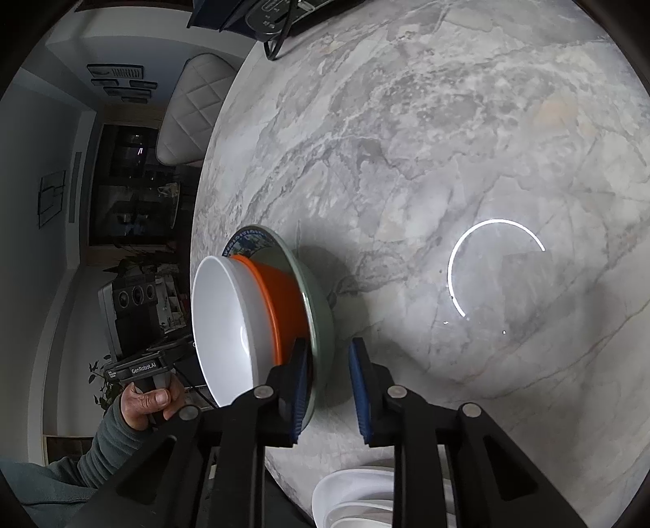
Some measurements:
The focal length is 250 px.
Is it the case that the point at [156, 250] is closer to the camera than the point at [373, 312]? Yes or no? no
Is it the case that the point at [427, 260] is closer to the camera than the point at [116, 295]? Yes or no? yes
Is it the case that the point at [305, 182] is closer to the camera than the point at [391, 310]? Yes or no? no
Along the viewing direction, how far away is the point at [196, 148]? about 74.8 centimeters
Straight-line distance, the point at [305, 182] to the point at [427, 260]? about 12.3 centimeters
